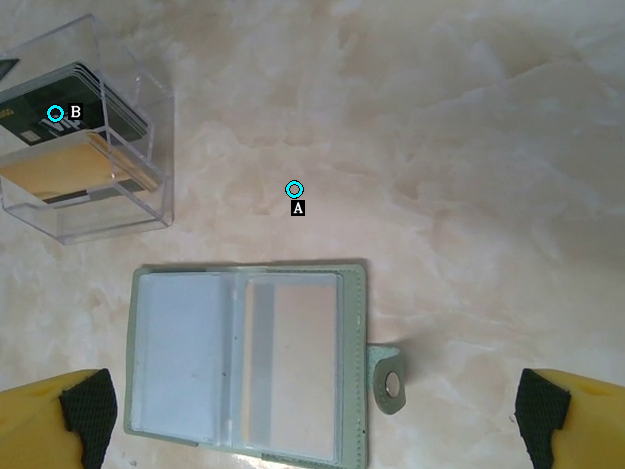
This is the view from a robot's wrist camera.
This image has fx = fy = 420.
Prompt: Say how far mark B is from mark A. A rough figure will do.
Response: around 16 cm

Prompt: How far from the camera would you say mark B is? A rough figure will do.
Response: around 25 cm

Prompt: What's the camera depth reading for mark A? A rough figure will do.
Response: around 24 cm

